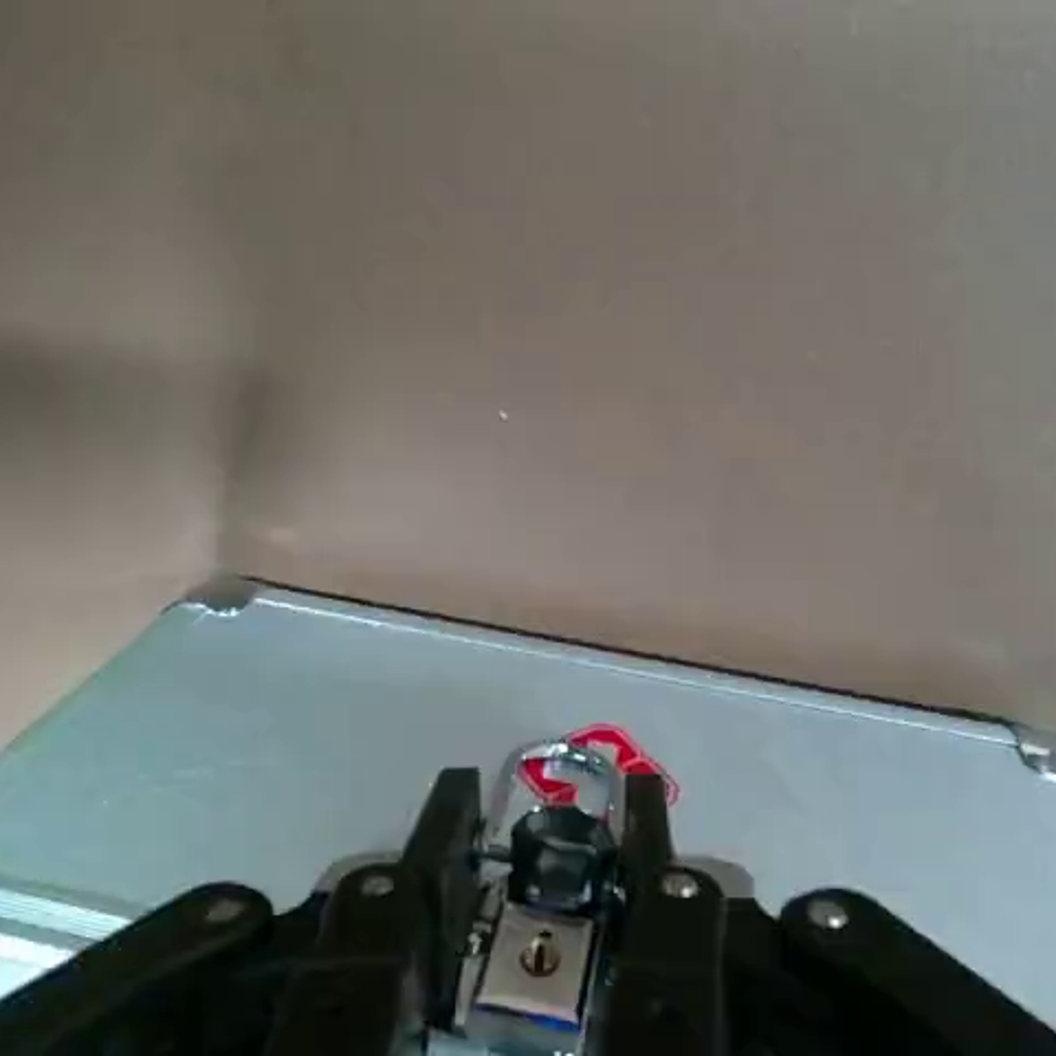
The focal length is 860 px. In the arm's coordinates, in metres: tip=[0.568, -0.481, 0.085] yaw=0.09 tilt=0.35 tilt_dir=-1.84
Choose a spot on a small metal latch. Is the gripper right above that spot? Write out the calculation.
Small metal latch: at (535, 969)
Going straight down, the gripper lands at: (554, 816)
Gap right in the image: about 0.003 m
Gap up in the image: about 0.004 m
Image right, in the arm's axes = (cos(yaw), sin(yaw)) = (cos(0.09), sin(0.09)) = (0.996, 0.090)
Image up, in the arm's axes = (-sin(yaw), cos(yaw)) = (-0.090, 0.996)
Move = gap right * image right + gap up * image up = 0.003 * (0.996, 0.090) + 0.004 * (-0.090, 0.996) = (0.003, 0.004) m
Target = tip + move = (0.568, -0.481) + (0.003, 0.004) = (0.571, -0.477) m
Length of the move = sqrt(0.003^2 + 0.004^2) = 0.005 m
Lined up (within 0.02 m)? 0.005 < 0.02, so yes
